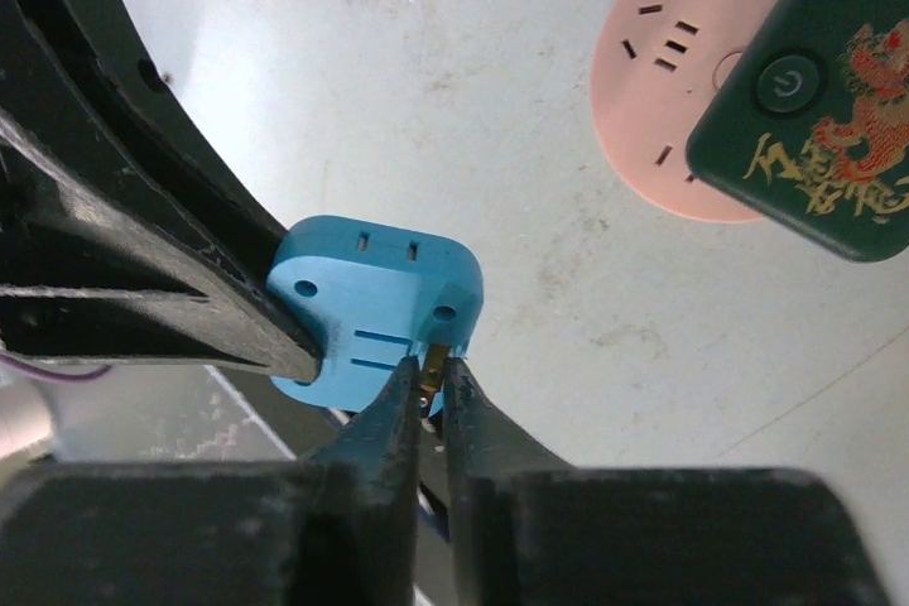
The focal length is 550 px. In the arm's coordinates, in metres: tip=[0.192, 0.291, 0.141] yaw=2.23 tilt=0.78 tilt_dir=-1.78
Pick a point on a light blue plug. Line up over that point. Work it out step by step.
Light blue plug: at (375, 283)
Where the gripper would land: (431, 369)
Gap right in the image ≈ -0.008 m
Gap up in the image ≈ 0.026 m
Image right, in the arm's axes = (cos(yaw), sin(yaw)) = (cos(2.23), sin(2.23)) = (-0.612, 0.790)
Image up, in the arm's axes = (-sin(yaw), cos(yaw)) = (-0.790, -0.612)
Move = gap right × image right + gap up × image up = -0.008 × (-0.612, 0.790) + 0.026 × (-0.790, -0.612) = (-0.016, -0.022) m
Target = tip + move = (0.192, 0.291) + (-0.016, -0.022) = (0.176, 0.269) m
Distance to move = √((-0.016)² + (-0.022)²) = 0.027 m
Lined up before the move (within 0.02 m)? 0.027 ≥ 0.02, so no
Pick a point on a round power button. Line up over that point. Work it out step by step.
Round power button: at (788, 85)
Where the gripper would land: (431, 369)
Gap right in the image ≈ 0.071 m
Gap up in the image ≈ 0.072 m
Image right, in the arm's axes = (cos(yaw), sin(yaw)) = (cos(2.23), sin(2.23)) = (-0.612, 0.790)
Image up, in the arm's axes = (-sin(yaw), cos(yaw)) = (-0.790, -0.612)
Move = gap right × image right + gap up × image up = 0.071 × (-0.612, 0.790) + 0.072 × (-0.790, -0.612) = (-0.100, 0.012) m
Target = tip + move = (0.192, 0.291) + (-0.100, 0.012) = (0.092, 0.303) m
Distance to move = √((-0.100)² + 0.012²) = 0.101 m
Lined up before the move (within 0.02 m)? 0.101 ≥ 0.02, so no
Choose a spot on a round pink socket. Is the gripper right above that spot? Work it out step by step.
Round pink socket: at (672, 43)
Where the gripper would land: (431, 369)
Gap right in the image ≈ 0.032 m
Gap up in the image ≈ 0.090 m
Image right, in the arm's axes = (cos(yaw), sin(yaw)) = (cos(2.23), sin(2.23)) = (-0.612, 0.790)
Image up, in the arm's axes = (-sin(yaw), cos(yaw)) = (-0.790, -0.612)
Move = gap right × image right + gap up × image up = 0.032 × (-0.612, 0.790) + 0.090 × (-0.790, -0.612) = (-0.091, -0.030) m
Target = tip + move = (0.192, 0.291) + (-0.091, -0.030) = (0.101, 0.261) m
Distance to move = √((-0.091)² + (-0.030)²) = 0.096 m
Lined up (within 0.02 m)? 0.096 ≥ 0.02, so no
